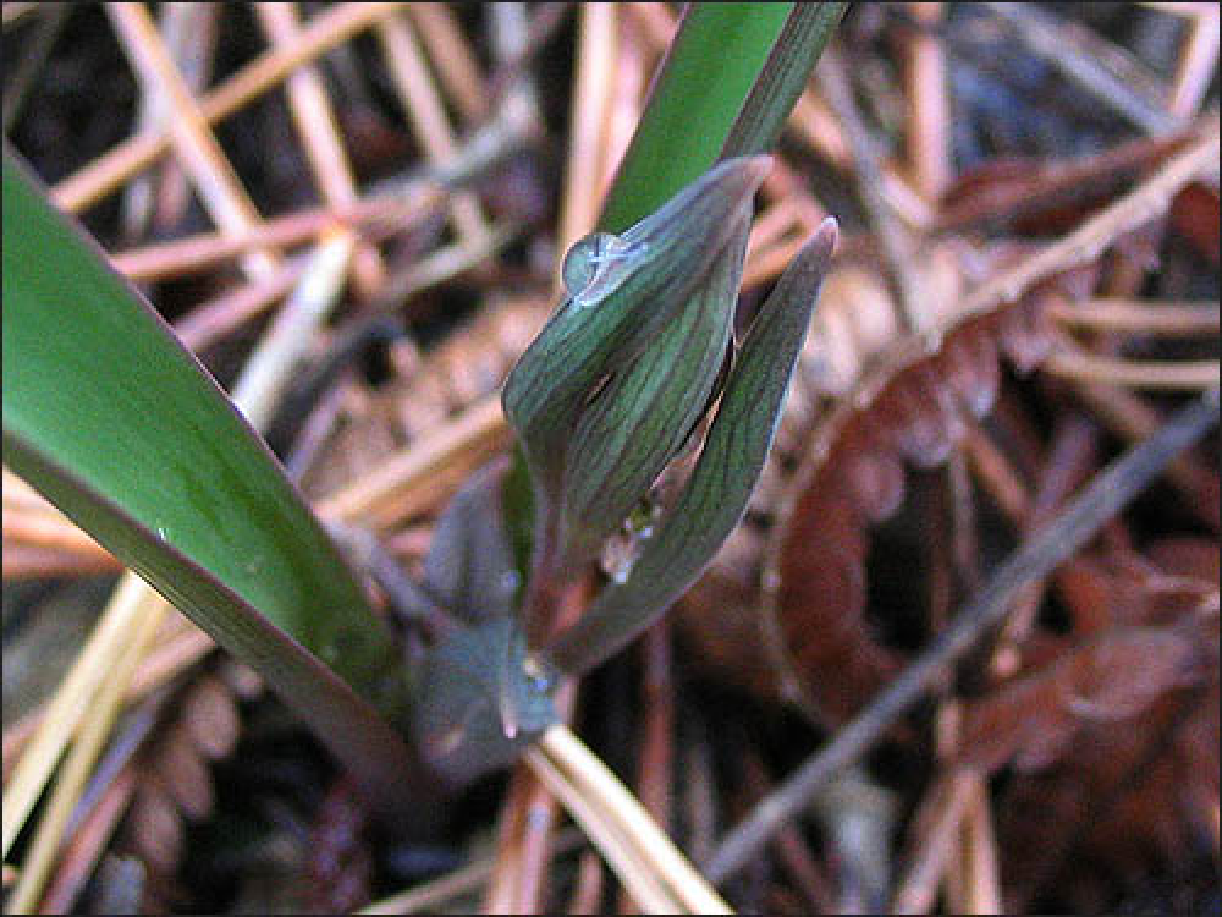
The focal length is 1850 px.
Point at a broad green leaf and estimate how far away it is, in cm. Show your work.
Location: (709, 475)
Endpoints: (582, 671), (832, 221)
Apparent span = sqrt((832 - 582)**2 + (671 - 221)**2) = 515 px
Actual span ~ 2.5 cm
Distance from the camera = focal length * actual span / apparent span = 1850 * 2.5 / 515 = 9.0 cm
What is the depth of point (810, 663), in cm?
12.4
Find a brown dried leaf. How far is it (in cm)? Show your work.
Location: (1079, 695)
Endpoints: (961, 754), (1201, 637)
Apparent span = sqrt((1201 - 961)**2 + (754 - 637)**2) = 267 px
Actual span ~ 1.7 cm
Distance from the camera = focal length * actual span / apparent span = 1850 * 1.7 / 267 = 11.8 cm
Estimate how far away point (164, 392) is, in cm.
8.4
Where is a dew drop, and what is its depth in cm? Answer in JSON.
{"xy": [592, 265], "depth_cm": 8.5}
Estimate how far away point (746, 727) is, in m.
0.13
